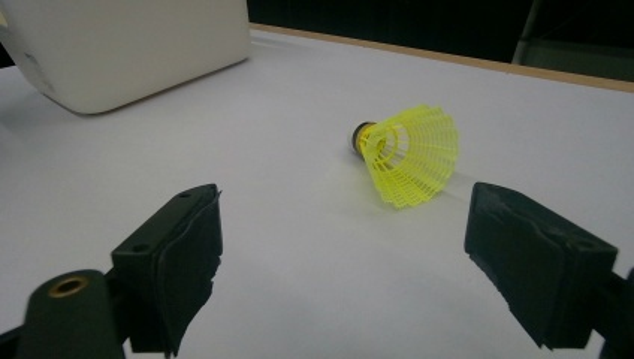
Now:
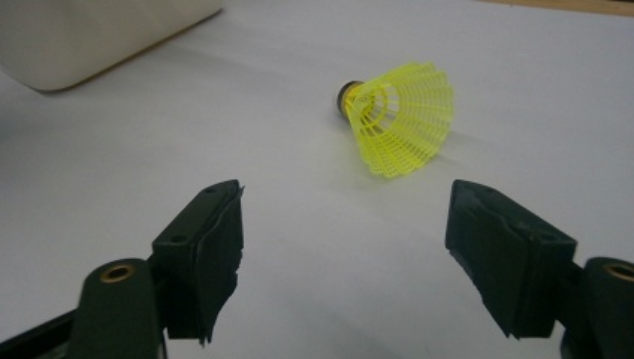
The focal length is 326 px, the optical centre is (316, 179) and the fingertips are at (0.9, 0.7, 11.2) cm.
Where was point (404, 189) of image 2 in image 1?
[412, 219]
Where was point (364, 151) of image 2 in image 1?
[376, 182]
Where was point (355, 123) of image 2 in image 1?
[369, 156]
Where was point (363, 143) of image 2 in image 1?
[375, 175]
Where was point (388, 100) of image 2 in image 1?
[398, 140]
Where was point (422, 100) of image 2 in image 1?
[430, 141]
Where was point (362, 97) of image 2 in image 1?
[377, 133]
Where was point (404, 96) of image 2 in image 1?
[413, 137]
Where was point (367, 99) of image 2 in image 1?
[381, 134]
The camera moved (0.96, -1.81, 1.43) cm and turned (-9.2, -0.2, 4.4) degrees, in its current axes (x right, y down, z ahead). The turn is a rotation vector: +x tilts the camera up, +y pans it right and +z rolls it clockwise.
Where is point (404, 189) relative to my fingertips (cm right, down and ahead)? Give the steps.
Match in image 1: (412, 219)
Lens distortion: small
Corrected for the turn = (412, 219) rotated by (9.2, 0.2, -4.4) degrees = (414, 159)
Disparity in y = 159 - 189 = -30 px
Pixels from centre = 159 - 179 = -20 px
Depth = (focal length × move down - pixels from centre × move ahead) / disparity = (326 × (-1.81) - (-20) × 1.43) / (-30) = (-590.06 - (-28.6)) / (-30) = -561.46 / (-30) = 18.7 cm
Right of the camera = (x - centre x) × depth / focal length = (404 - 316) × 18.7 / 326 = 5.0 cm
Down from the camera = (y - centre y) × depth / focal length = (189 - 179) × 18.7 / 326 = 0.6 cm
From the fingertips = (right, down, depth) - fingertips = (5.0, 0.6, 18.7) - (0.9, 0.7, 11.2) = (4.1, -0.1, 7.5) cm
Between the fingers? no
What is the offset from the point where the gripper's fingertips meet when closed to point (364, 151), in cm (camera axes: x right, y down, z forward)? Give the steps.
Match in image 1: (376, 182)
Lens distortion: small
Corrected for the turn = (376, 182) rotated by (9.2, 0.2, -4.4) degrees = (376, 125)
Disparity in y = 125 - 151 = -26 px
Pixels from centre = 125 - 179 = -54 px
Depth = (focal length × move down - pixels from centre × move ahead) / disparity = (326 × (-1.81) - (-54) × 1.43) / (-26) = (-590.06 - (-77.22)) / (-26) = -512.84 / (-26) = 19.7 cm
Right of the camera = (x - centre x) × depth / focal length = (364 - 316) × 19.7 / 326 = 2.9 cm
Down from the camera = (y - centre y) × depth / focal length = (151 - 179) × 19.7 / 326 = -1.7 cm
From the fingertips = (right, down, depth) - fingertips = (2.9, -1.7, 19.7) - (0.9, 0.7, 11.2) = (2.0, -2.4, 8.5) cm
Between the fingers? no
